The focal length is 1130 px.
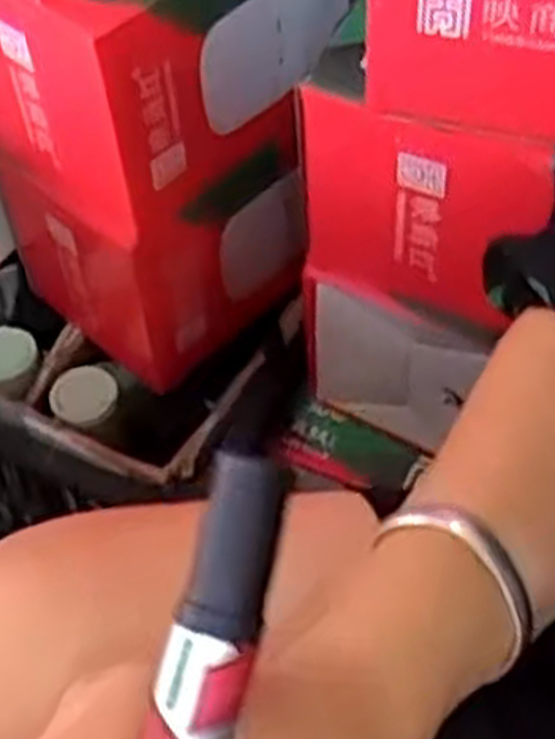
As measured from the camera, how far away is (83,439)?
65.3 centimetres

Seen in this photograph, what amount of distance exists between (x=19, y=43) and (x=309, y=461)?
0.308 m

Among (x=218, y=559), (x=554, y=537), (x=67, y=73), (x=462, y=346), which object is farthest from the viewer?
(x=462, y=346)

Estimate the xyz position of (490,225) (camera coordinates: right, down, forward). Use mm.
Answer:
(102, -68, 528)

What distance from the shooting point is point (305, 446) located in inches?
27.50

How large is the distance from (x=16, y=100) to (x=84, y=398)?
0.616ft

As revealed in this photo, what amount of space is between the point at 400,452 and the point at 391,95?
0.858ft

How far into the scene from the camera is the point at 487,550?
1.124 feet

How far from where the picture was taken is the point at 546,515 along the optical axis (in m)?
0.368

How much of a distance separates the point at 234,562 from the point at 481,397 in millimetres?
175

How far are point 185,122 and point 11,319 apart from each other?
239mm

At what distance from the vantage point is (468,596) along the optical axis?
34.4 centimetres

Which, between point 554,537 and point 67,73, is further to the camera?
point 67,73

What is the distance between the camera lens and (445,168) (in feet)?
1.684

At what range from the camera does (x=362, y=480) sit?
0.688 meters

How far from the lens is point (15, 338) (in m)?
0.693

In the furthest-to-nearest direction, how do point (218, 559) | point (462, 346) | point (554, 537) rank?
point (462, 346) > point (554, 537) > point (218, 559)

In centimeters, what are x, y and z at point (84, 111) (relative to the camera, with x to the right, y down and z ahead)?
(-9.0, -12.0, 52.2)

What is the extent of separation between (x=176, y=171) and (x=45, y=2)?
109 mm

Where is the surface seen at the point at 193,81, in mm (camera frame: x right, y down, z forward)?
(-41, -139, 537)

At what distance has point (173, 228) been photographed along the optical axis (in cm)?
59.1

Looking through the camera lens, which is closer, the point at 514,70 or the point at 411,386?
the point at 514,70
